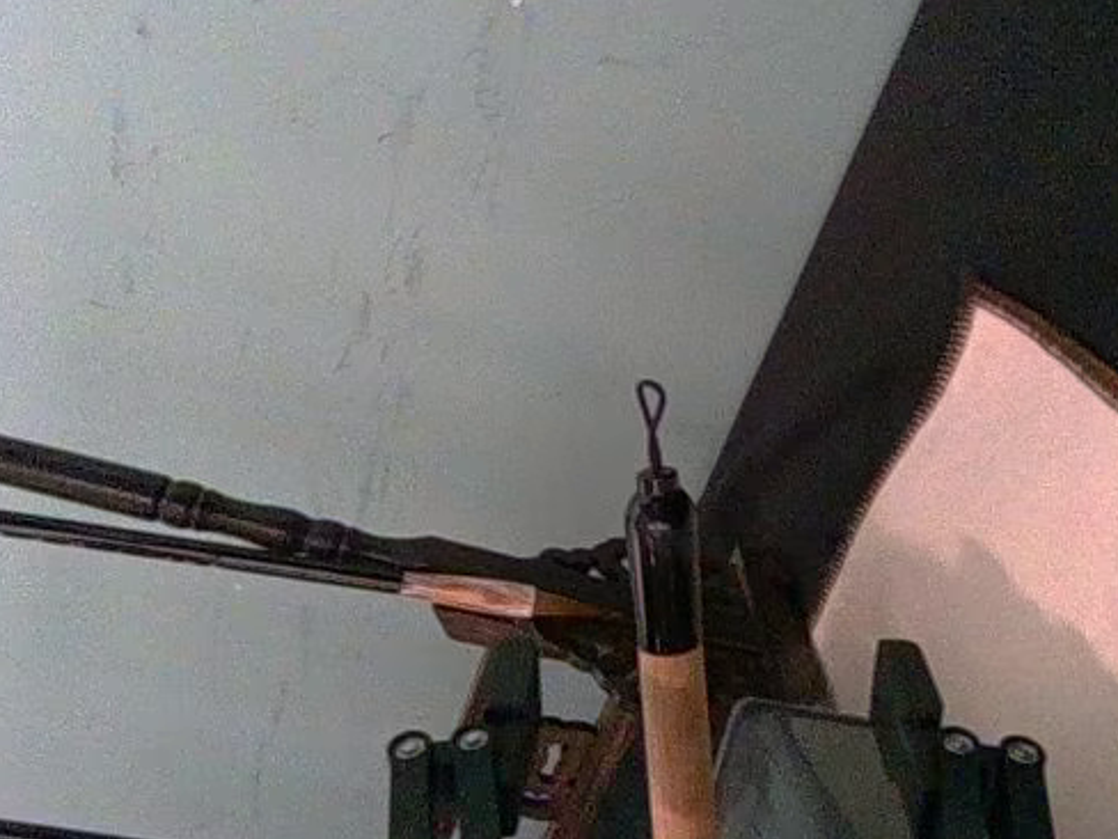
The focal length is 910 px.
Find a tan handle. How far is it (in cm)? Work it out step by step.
Position in the image: (674, 679)
Endpoints: (647, 753), (711, 748)
Span in pixels = sqrt((711 - 647)^2 + (753 - 748)^2) = 64 px
Physical span ≈ 1.3 cm
Distance from the camera = focal length * physical span / span in pixels = 910 * 1.3 / 64 = 18.5 cm
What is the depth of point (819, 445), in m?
0.346
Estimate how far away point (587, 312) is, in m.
0.416
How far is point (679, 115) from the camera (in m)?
0.381
